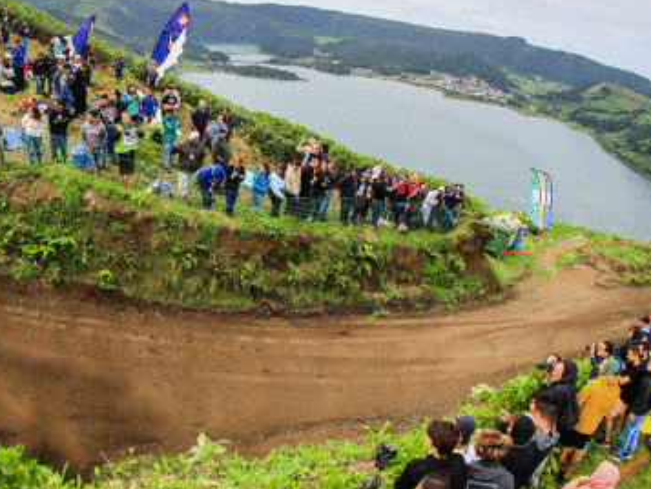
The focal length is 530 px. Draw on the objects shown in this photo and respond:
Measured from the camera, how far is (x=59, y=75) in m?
17.7

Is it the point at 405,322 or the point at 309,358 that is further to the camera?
the point at 405,322

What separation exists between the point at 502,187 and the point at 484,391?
130 ft

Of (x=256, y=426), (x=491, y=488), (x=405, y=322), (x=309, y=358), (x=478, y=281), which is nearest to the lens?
(x=491, y=488)

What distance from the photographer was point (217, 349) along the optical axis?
1246 cm

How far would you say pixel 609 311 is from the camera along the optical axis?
2001 cm

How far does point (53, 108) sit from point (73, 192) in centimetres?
284

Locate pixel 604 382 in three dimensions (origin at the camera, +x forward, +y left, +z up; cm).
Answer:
(878, -425, -212)

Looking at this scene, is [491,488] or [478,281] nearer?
[491,488]

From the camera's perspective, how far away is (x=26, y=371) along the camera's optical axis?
34.6 feet

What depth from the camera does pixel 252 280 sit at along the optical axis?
1416cm

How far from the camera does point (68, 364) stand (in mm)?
10981

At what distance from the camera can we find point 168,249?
13.7 meters

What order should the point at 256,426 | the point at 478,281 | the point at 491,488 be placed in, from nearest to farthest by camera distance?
the point at 491,488 < the point at 256,426 < the point at 478,281

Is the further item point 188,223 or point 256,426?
point 188,223

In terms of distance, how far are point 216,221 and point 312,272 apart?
10.0ft

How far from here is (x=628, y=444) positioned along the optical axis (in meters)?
10.6

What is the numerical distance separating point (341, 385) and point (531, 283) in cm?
1034

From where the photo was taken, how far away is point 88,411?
397 inches

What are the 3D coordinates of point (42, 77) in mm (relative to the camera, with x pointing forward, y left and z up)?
(19912, 11432, 6731)

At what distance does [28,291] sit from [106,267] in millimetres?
1993

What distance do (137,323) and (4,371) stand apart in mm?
3069

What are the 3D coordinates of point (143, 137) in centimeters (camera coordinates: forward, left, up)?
(1945, 704, 410)
